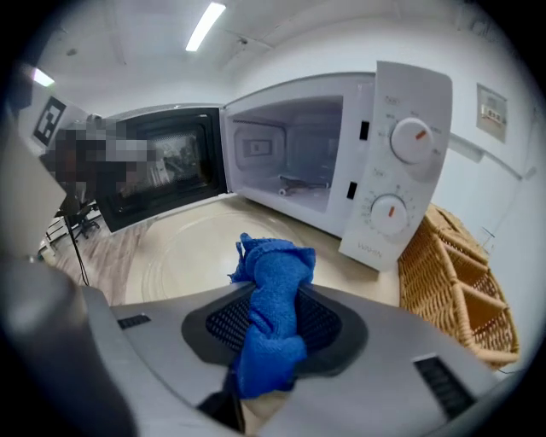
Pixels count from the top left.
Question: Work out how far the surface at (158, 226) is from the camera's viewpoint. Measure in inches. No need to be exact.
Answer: From the viewpoint of this photo, the surface at (158, 226) is 10 in away.

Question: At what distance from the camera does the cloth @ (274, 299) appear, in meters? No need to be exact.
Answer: Along the camera's viewing axis, the cloth @ (274, 299) is 0.08 m out.

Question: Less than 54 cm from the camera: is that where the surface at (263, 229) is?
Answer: Yes.

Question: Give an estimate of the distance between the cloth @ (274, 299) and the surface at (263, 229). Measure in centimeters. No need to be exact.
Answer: The 3D distance between the cloth @ (274, 299) and the surface at (263, 229) comes to 18 cm.

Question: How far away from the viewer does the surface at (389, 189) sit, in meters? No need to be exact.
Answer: From the viewpoint of this photo, the surface at (389, 189) is 0.11 m away.

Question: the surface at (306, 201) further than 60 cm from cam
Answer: No.

